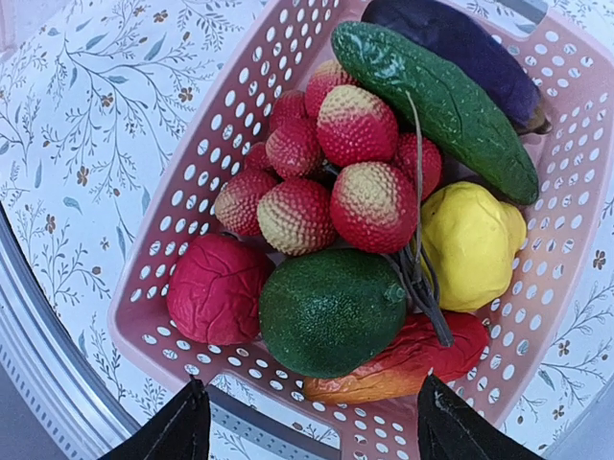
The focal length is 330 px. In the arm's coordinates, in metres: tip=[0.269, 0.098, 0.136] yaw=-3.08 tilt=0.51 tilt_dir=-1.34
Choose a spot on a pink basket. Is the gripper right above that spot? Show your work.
Pink basket: at (282, 50)
Going straight down, the gripper lands at: (320, 357)
Gap right in the picture: about -0.021 m
Gap up in the picture: about 0.166 m
Picture right, in the arm's axes = (cos(yaw), sin(yaw)) = (cos(-3.08), sin(-3.08)) = (-0.998, -0.062)
Picture up, in the arm's axes = (-sin(yaw), cos(yaw)) = (0.062, -0.998)
Move = gap right * picture right + gap up * picture up = -0.021 * (-0.998, -0.062) + 0.166 * (0.062, -0.998) = (0.031, -0.164) m
New position = tip + move = (0.269, 0.098) + (0.031, -0.164) = (0.300, -0.066) m
Length of the move = sqrt(0.031^2 + (-0.164)^2) = 0.167 m
Lined up (within 0.02 m)? 0.167 >= 0.02, so no
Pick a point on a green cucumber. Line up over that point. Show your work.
Green cucumber: at (461, 120)
Going straight down, the gripper lands at: (320, 357)
Gap right in the picture: about 0.069 m
Gap up in the picture: about 0.104 m
Picture right, in the arm's axes = (cos(yaw), sin(yaw)) = (cos(-3.08), sin(-3.08)) = (-0.998, -0.062)
Picture up, in the arm's axes = (-sin(yaw), cos(yaw)) = (0.062, -0.998)
Move = gap right * picture right + gap up * picture up = 0.069 * (-0.998, -0.062) + 0.104 * (0.062, -0.998) = (-0.062, -0.108) m
New position = tip + move = (0.269, 0.098) + (-0.062, -0.108) = (0.207, -0.010) m
Length of the move = sqrt((-0.062)^2 + (-0.108)^2) = 0.125 m
Lined up already (within 0.02 m)? 0.125 >= 0.02, so no
